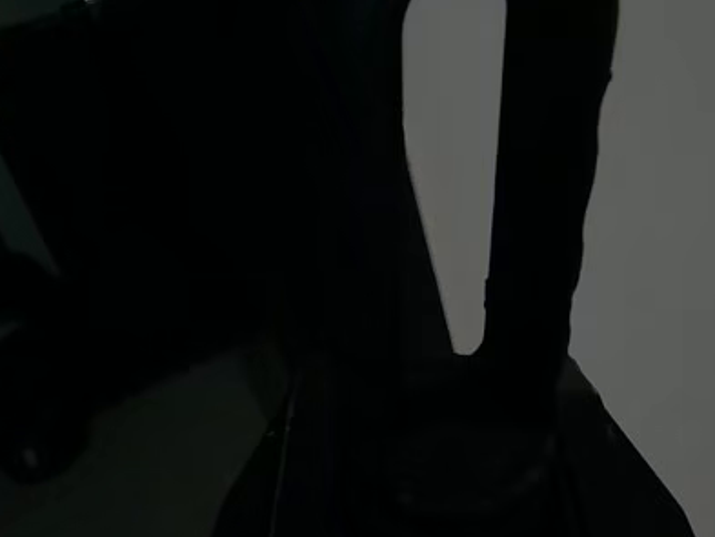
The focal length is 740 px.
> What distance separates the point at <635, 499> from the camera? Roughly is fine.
7cm
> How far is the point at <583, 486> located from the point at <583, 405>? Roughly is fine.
1cm
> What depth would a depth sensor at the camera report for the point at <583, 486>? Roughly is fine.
7cm
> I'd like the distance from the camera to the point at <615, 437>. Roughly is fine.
8cm
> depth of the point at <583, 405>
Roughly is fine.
8cm
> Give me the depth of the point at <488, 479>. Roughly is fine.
7cm
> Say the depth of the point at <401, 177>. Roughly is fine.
6cm
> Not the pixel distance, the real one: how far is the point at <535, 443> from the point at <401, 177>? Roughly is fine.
3cm
